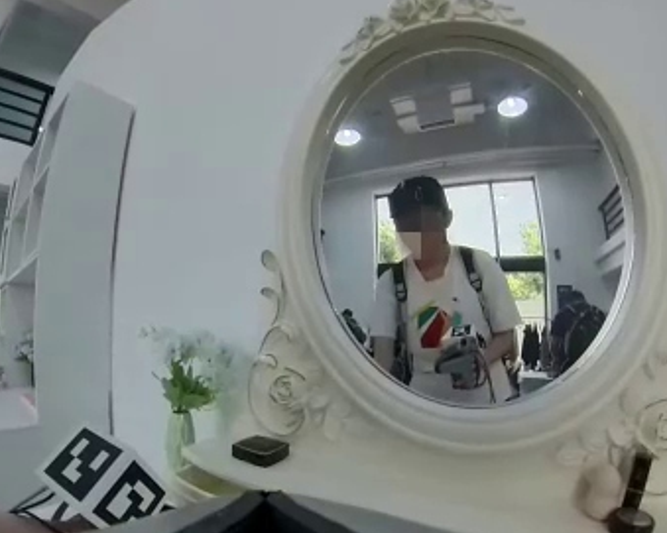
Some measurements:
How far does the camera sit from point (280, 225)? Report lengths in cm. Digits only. 49.8
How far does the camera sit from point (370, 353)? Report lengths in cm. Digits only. 41.5
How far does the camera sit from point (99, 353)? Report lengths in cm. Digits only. 72.6
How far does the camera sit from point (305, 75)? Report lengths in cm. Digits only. 57.5
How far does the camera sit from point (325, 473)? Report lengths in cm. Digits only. 33.3
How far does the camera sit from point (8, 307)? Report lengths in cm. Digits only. 86.1
